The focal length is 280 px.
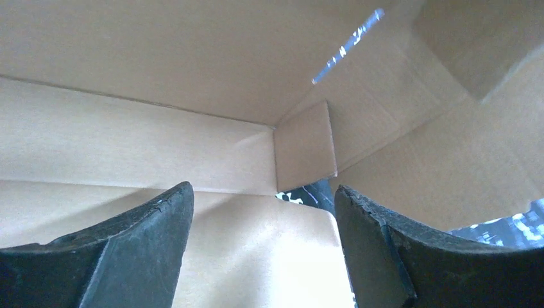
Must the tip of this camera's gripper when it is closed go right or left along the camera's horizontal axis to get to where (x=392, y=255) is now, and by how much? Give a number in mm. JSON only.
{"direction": "right", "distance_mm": 39}

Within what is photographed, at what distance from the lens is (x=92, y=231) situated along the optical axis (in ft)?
0.275

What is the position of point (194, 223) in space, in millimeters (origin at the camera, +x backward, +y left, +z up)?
(-176, 46, -43)

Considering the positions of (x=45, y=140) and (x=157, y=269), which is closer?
(x=157, y=269)

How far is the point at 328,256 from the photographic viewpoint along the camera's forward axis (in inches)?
8.52

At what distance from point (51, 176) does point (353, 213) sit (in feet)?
0.517

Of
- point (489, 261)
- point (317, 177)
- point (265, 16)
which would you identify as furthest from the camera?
point (317, 177)

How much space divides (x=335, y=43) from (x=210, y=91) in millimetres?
87

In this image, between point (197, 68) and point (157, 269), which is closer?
point (157, 269)

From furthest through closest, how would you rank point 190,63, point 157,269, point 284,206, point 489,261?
point 284,206, point 190,63, point 157,269, point 489,261

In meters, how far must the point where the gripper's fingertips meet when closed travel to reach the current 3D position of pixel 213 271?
0.064

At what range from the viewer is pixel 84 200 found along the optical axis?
15.2 centimetres

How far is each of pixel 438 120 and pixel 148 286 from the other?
0.190 meters

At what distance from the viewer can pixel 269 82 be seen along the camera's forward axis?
7.43 inches

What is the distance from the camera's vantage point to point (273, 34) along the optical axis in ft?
0.498

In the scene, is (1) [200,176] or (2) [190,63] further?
(1) [200,176]

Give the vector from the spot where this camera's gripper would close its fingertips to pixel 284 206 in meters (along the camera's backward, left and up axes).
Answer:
(-0.066, -0.016, -0.021)

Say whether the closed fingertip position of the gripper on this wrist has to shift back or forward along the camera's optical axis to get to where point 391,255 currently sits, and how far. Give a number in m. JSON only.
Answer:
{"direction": "back", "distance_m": 0.068}

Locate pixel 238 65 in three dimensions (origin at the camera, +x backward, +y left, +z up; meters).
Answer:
(-0.171, 0.018, 0.056)

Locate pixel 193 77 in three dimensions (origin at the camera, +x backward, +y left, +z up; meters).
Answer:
(-0.176, 0.047, 0.050)

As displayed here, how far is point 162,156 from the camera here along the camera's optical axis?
185 mm

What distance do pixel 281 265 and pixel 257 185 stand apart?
60mm

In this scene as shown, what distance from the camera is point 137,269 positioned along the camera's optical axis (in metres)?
0.087

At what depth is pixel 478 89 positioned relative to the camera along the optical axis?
159 millimetres

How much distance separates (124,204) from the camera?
0.161 metres

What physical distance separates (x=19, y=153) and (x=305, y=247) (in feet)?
0.614
